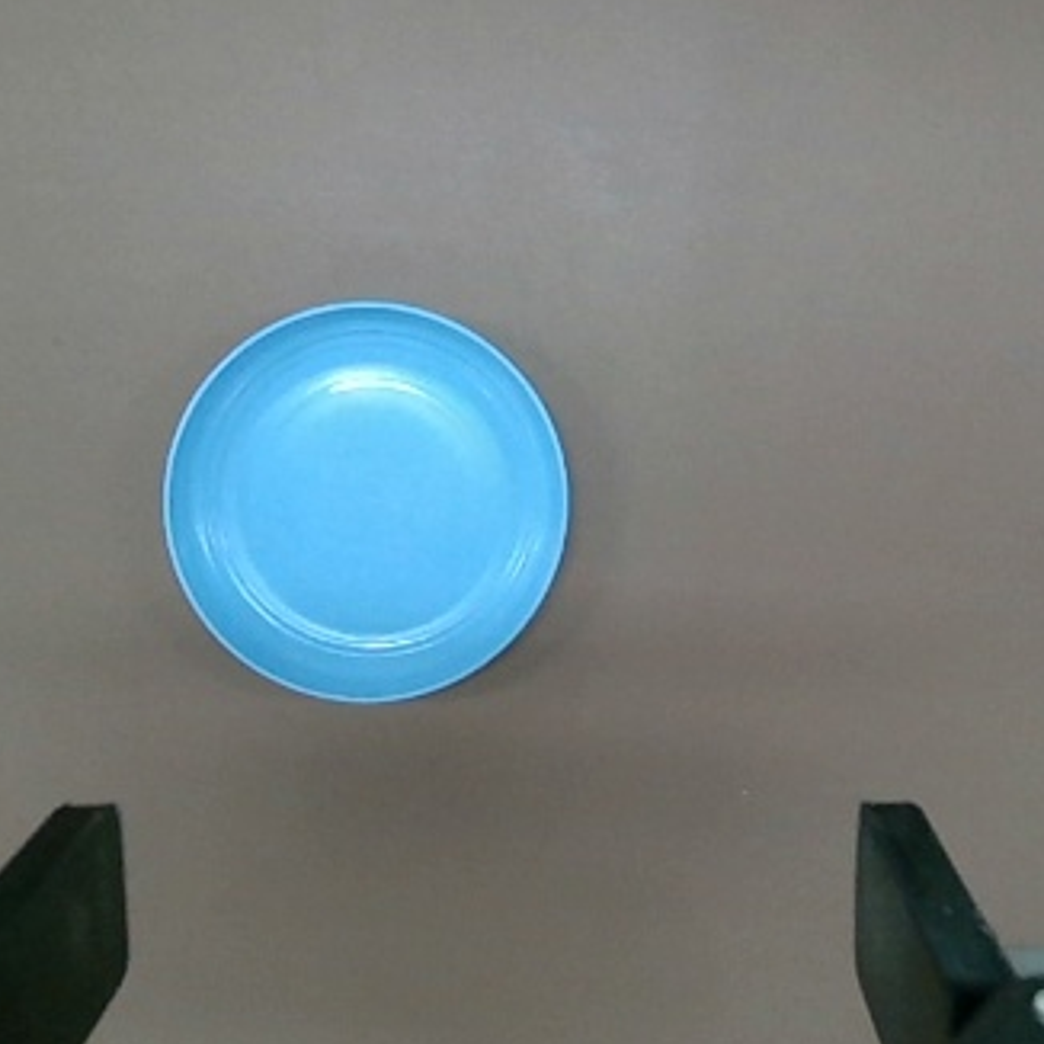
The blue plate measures 20.0 cm across.
